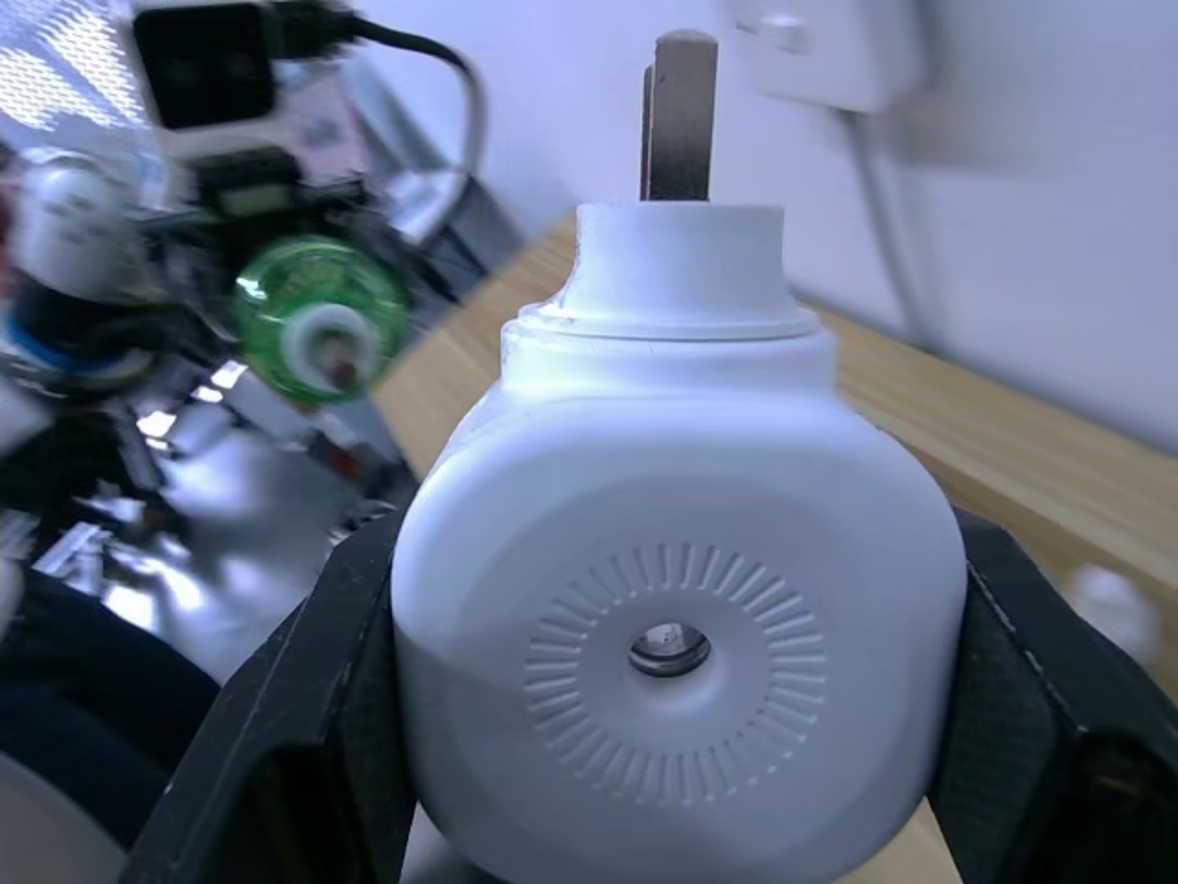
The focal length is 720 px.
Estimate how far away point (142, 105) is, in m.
0.216
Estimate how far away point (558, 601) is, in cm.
6.7
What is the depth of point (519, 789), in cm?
7.2
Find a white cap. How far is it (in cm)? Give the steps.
Location: (669, 271)
Edge pixels: (669, 203), (669, 337)
Size in the image = 337 − 203 = 134 px
Physical size ≈ 1.3 cm
Depth = focal length × physical size / size in the image = 720 × 1.3 / 134 = 7.0 cm
